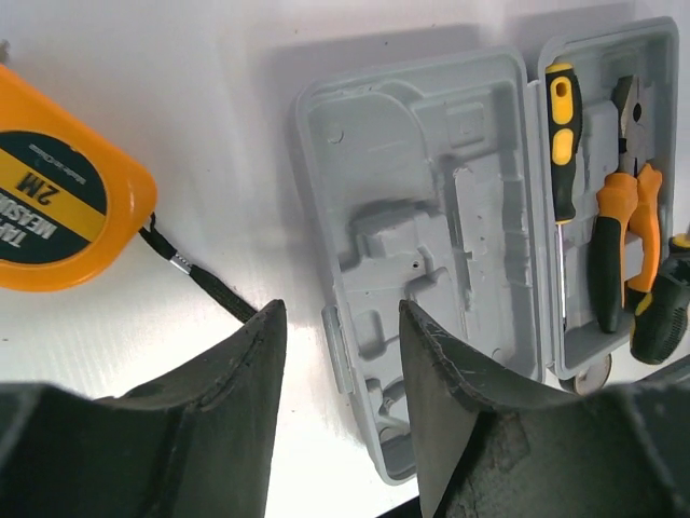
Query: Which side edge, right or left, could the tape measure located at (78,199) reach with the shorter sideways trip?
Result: left
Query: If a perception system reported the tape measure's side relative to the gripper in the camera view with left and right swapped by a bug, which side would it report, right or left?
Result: right
